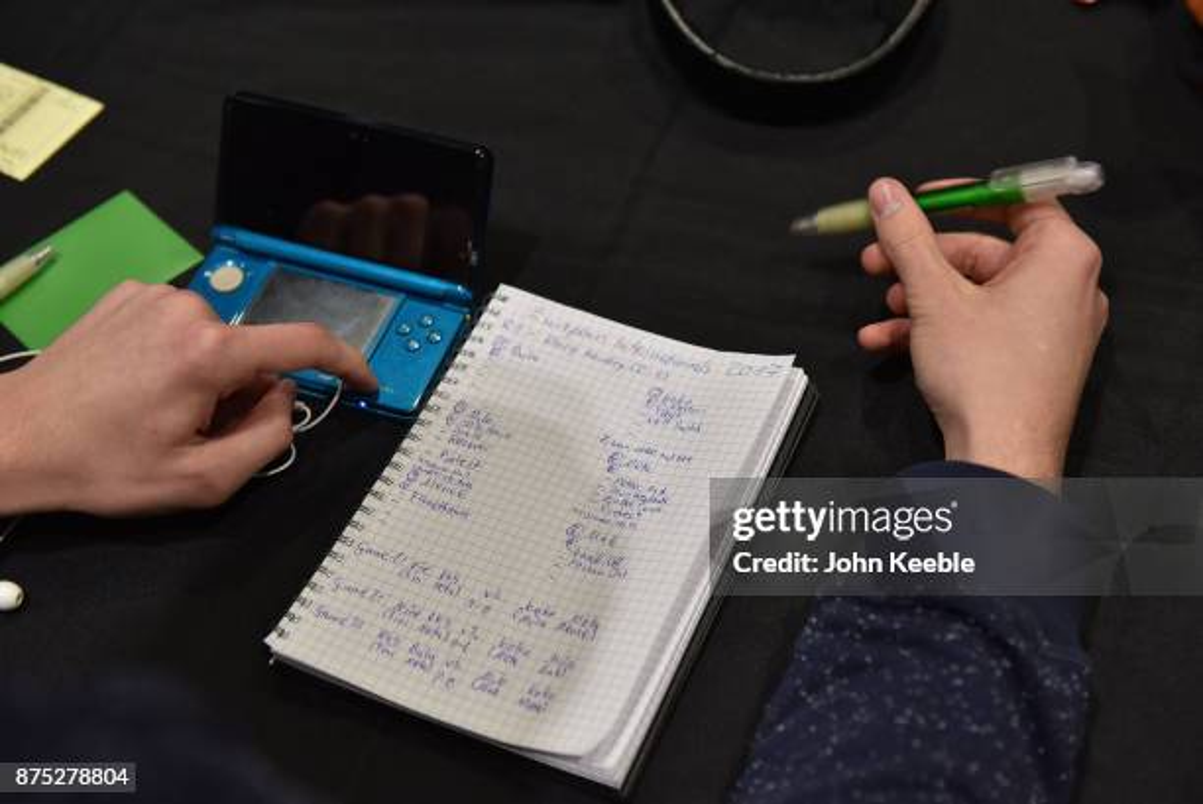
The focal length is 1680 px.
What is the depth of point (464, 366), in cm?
70.4
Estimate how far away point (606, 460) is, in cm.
67.8
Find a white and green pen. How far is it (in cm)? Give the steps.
Position in the image: (972, 193)
Edges: (791, 229), (1101, 170)
Apparent size = sqrt((1101 - 791)**2 + (229 - 170)**2) = 316 px
Physical size ~ 13.0 cm
Distance from the camera = focal length * physical size / apparent size = 1680 * 13.0 / 316 = 69.1 cm
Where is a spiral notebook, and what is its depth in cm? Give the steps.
Position in the image: (547, 533)
Edges: (398, 706), (704, 348)
Apparent size = sqrt((704 - 398)**2 + (706 - 348)**2) = 471 px
Physical size ~ 18.5 cm
Distance from the camera = focal length * physical size / apparent size = 1680 * 18.5 / 471 = 66.0 cm
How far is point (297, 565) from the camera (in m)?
0.673
